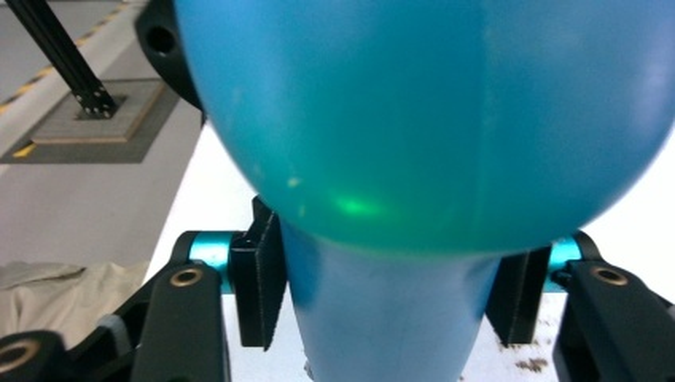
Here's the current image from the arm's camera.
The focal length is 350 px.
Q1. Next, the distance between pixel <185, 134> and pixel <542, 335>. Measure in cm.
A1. The distance is about 165.1 centimeters.

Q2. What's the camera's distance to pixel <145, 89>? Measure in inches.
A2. I'd say 72.8 inches.

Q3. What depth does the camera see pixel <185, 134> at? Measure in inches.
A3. Estimated at 62.6 inches.

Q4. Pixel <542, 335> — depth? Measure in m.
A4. It's 0.193 meters away.

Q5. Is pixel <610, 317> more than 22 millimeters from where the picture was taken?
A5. yep

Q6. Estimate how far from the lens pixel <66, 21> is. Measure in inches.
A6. Roughly 110.6 inches.

